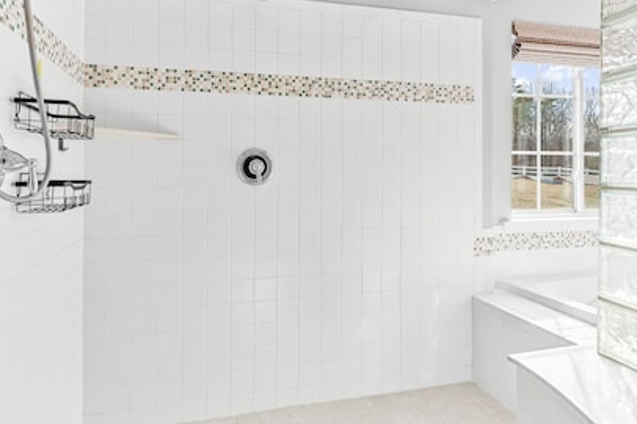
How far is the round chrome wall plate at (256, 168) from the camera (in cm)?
244.9
